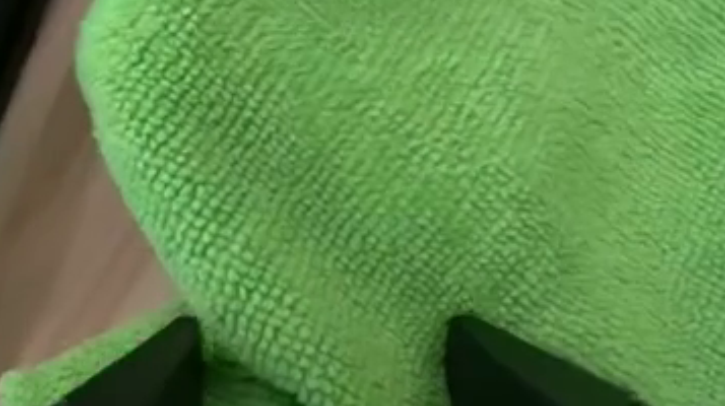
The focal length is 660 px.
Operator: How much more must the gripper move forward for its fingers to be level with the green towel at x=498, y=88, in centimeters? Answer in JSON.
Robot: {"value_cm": 1.2}
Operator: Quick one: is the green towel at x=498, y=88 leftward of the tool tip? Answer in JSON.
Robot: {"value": false}
